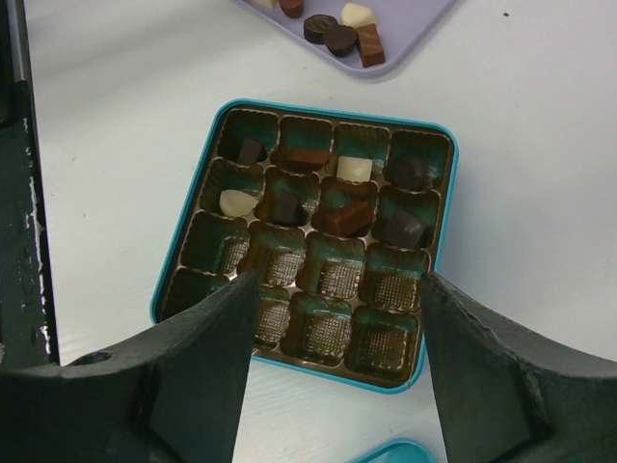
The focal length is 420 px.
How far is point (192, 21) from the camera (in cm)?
42.3
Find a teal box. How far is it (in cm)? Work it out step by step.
Pixel: (339, 332)
Edge pixels: (185, 202), (436, 265)
Size in pixels = √((436 − 185)² + (265 − 202)²) = 259 px
Actual size ≈ 18.2 cm
Depth = focal length × actual size ÷ size in pixels = 420 × 18.2 ÷ 259 = 29.5 cm
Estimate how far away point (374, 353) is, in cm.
29.9
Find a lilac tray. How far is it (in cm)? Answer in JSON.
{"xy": [405, 24], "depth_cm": 38.7}
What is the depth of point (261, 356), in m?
0.264
